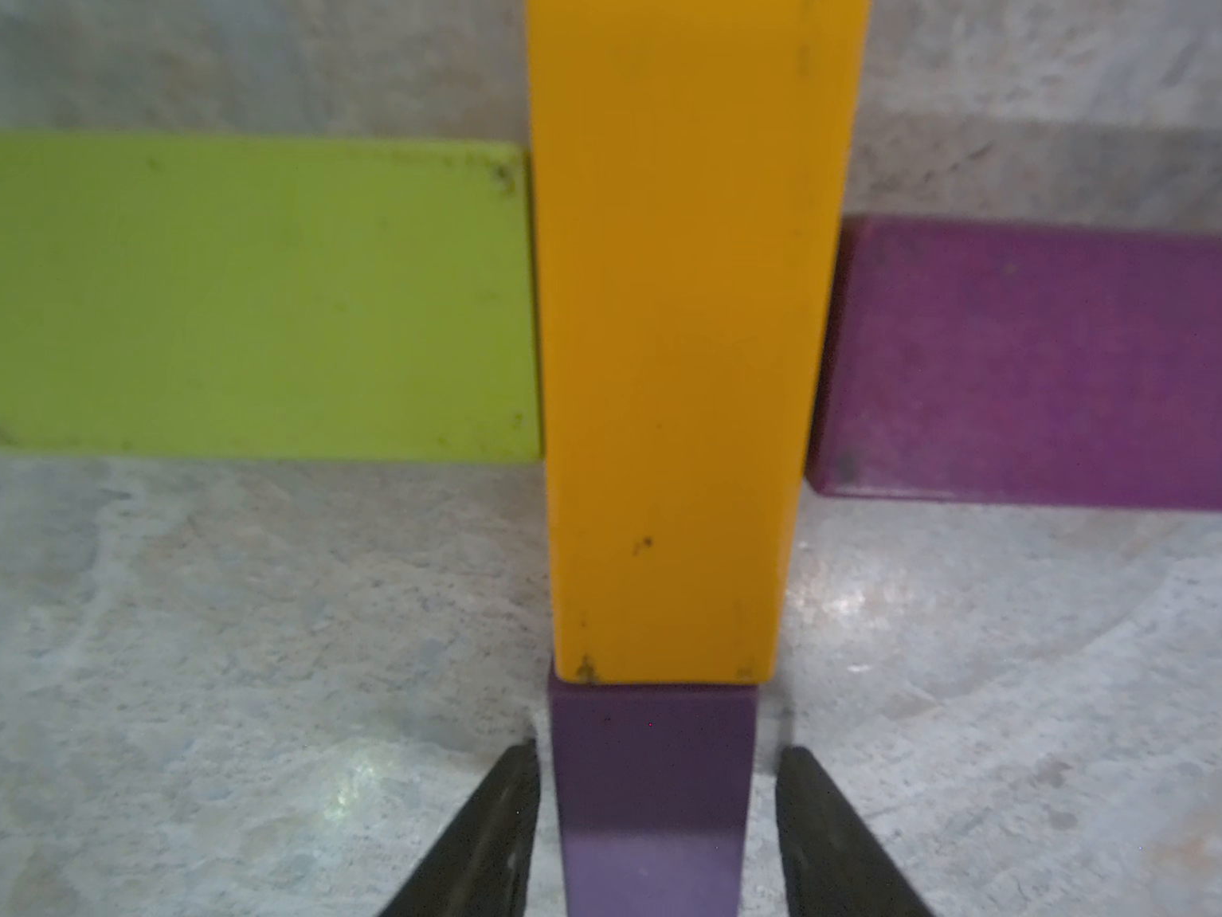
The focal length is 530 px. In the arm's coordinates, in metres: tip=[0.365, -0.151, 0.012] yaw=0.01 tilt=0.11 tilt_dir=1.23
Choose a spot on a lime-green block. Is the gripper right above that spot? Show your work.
Lime-green block: at (237, 299)
Where the gripper would land: (660, 766)
Gap right in the image ≈ -0.041 m
Gap up in the image ≈ 0.076 m
Image right, in the arm's axes = (cos(yaw), sin(yaw)) = (cos(0.01), sin(0.01)) = (1.000, 0.010)
Image up, in the arm's axes = (-sin(yaw), cos(yaw)) = (-0.010, 1.000)
Move = gap right * image right + gap up * image up = -0.041 * (1.000, 0.010) + 0.076 * (-0.010, 1.000) = (-0.042, 0.076) m
Target = tip + move = (0.365, -0.151) + (-0.042, 0.076) = (0.323, -0.075) m
Length of the move = sqrt((-0.042)^2 + 0.076^2) = 0.087 m
Lined up (within 0.02 m)? 0.087 >= 0.02, so no
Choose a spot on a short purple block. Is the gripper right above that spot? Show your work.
Short purple block: at (652, 790)
Where the gripper would land: (660, 766)
Gap right in the image ≈ -0.001 m
Gap up in the image ≈ 0.013 m (as if seen from straight overhead; perspective puts the point's pixel below the landing spot)
Image right, in the arm's axes = (cos(yaw), sin(yaw)) = (cos(0.01), sin(0.01)) = (1.000, 0.010)
Image up, in the arm's axes = (-sin(yaw), cos(yaw)) = (-0.010, 1.000)
Move = gap right * image right + gap up * image up = -0.001 * (1.000, 0.010) + 0.013 * (-0.010, 1.000) = (-0.001, 0.013) m
Target = tip + move = (0.365, -0.151) + (-0.001, 0.013) = (0.364, -0.138) m
Length of the move = sqrt((-0.001)^2 + 0.013^2) = 0.013 m
Lined up (within 0.02 m)? 0.013 < 0.02, so yes
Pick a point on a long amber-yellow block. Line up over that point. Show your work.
Long amber-yellow block: at (686, 332)
Where the gripper would land: (660, 766)
Gap right in the image ≈ 0.003 m
Gap up in the image ≈ 0.073 m
Image right, in the arm's axes = (cos(yaw), sin(yaw)) = (cos(0.01), sin(0.01)) = (1.000, 0.010)
Image up, in the arm's axes = (-sin(yaw), cos(yaw)) = (-0.010, 1.000)
Move = gap right * image right + gap up * image up = 0.003 * (1.000, 0.010) + 0.073 * (-0.010, 1.000) = (0.002, 0.073) m
Target = tip + move = (0.365, -0.151) + (0.002, 0.073) = (0.367, -0.078) m
Length of the move = sqrt(0.002^2 + 0.073^2) = 0.073 m
Lined up before the move (within 0.02 m)? 0.073 >= 0.02, so no
